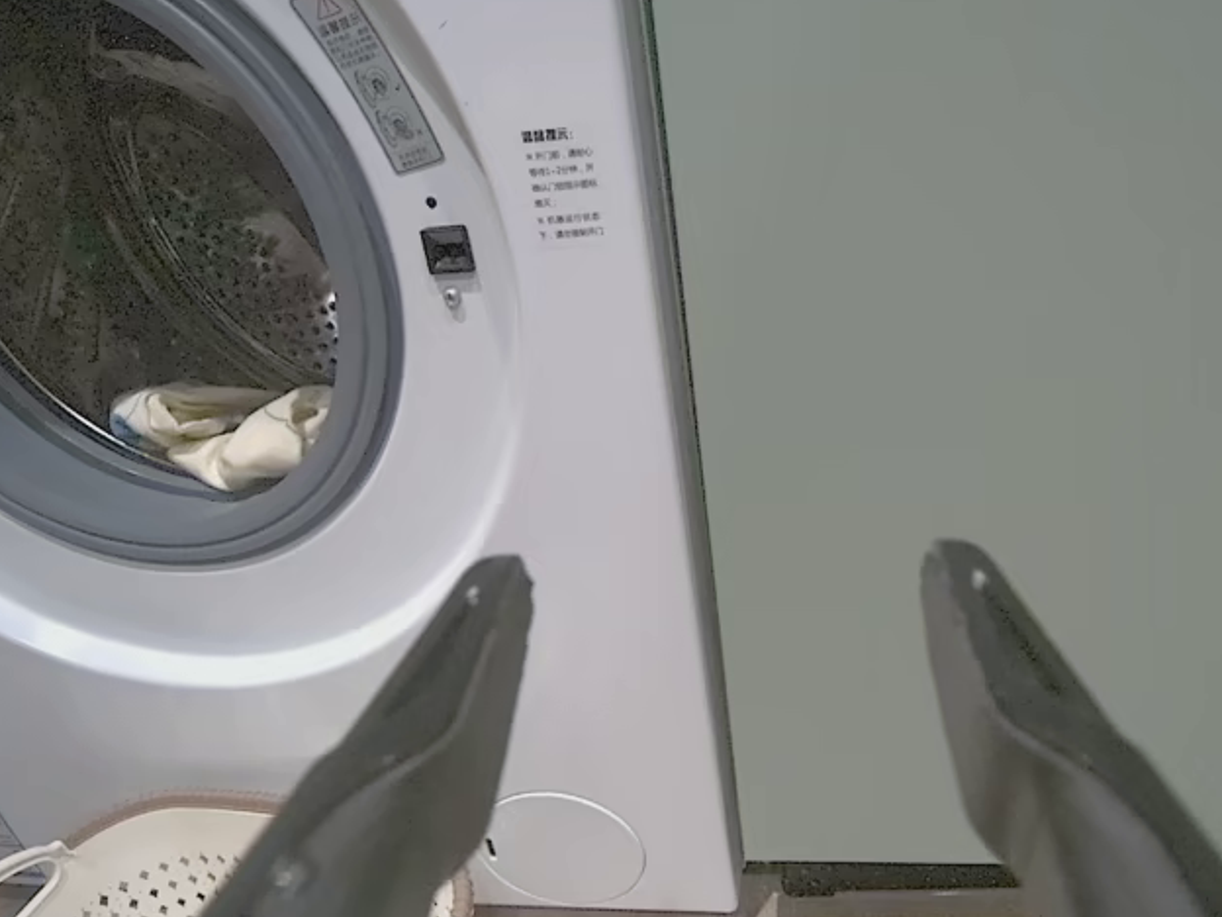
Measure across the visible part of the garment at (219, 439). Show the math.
True span ≈ 6.8 cm
Endpoints: (219, 488), (221, 386)
Span in the image = √((221 − 219)² + (488 − 386)²) = 102 px
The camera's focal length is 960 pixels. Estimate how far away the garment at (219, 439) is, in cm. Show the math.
Depth = focal length × true span / span in the image = 960 × 6.8 / 102 = 64.0 cm
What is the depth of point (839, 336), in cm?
43.6
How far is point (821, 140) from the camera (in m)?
0.396
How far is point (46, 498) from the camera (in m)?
0.558
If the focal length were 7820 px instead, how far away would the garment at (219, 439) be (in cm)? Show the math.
Depth = focal length × true span / span in the image = 7820 × 6.8 / 102 = 521.3 cm
